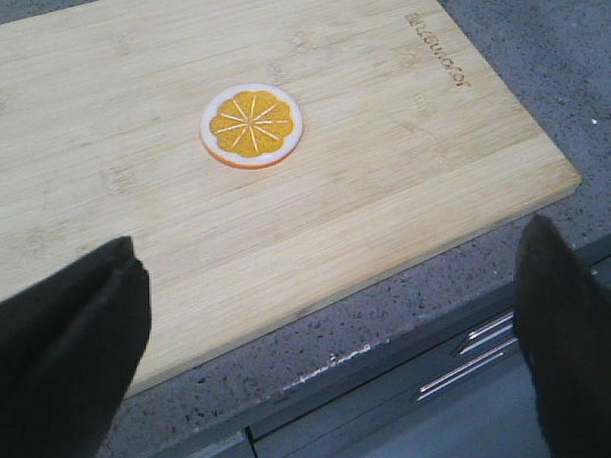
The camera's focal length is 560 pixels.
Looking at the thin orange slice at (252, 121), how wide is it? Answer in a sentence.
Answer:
A grasp on the thin orange slice at (252, 121) requires a jaw opening of about 5.6 centimeters.
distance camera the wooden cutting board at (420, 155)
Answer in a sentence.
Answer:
The z-distance from the camera to the wooden cutting board at (420, 155) is 31.8 centimeters.
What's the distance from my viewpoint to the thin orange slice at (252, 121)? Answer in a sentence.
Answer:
In camera coordinates, the thin orange slice at (252, 121) has a depth of 31.7 centimeters.
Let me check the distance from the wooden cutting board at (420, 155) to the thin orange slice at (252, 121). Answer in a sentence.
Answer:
distance from the wooden cutting board at (420, 155) to the thin orange slice at (252, 121) is roughly 9.7 centimeters
